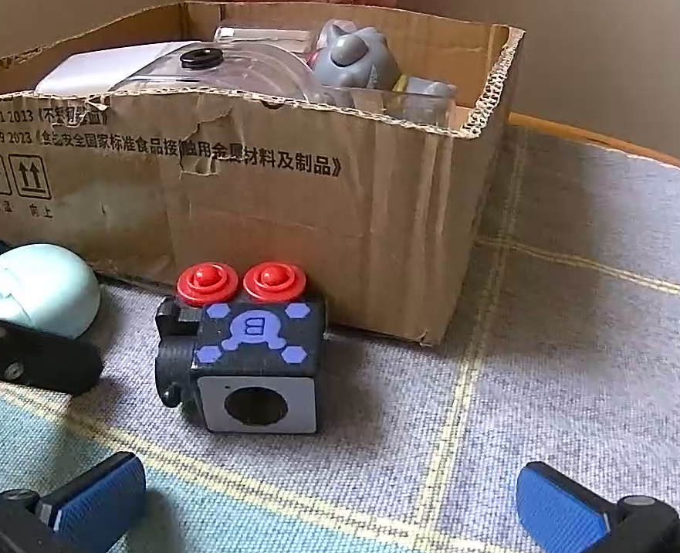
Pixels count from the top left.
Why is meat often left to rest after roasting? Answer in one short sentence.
Resting helps the meat hold on to its juices when it is cut.
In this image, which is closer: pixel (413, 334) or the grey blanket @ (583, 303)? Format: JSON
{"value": "pixel (413, 334)"}
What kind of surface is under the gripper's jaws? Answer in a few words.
Grey and blue fabric with yellowish lines
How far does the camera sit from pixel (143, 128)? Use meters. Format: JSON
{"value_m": 0.169}
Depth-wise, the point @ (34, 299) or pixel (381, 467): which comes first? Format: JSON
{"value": "pixel (381, 467)"}
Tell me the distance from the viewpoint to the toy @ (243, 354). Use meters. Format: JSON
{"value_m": 0.148}
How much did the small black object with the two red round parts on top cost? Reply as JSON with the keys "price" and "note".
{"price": null, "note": "The photo doesn't show what it cost."}
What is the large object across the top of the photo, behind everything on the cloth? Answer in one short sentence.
It is an open cardboard box with some items inside.
